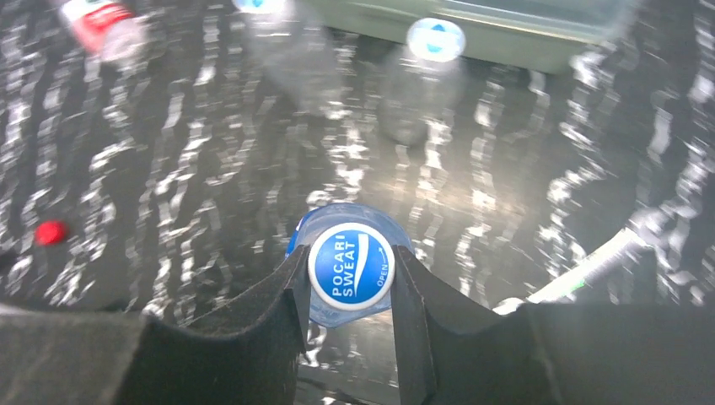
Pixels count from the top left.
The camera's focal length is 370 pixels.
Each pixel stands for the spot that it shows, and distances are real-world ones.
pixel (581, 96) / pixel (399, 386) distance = 40.7 cm.
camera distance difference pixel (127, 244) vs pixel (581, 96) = 6.7 cm.
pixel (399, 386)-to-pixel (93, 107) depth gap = 8.6 cm.
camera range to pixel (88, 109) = 52.0 cm.
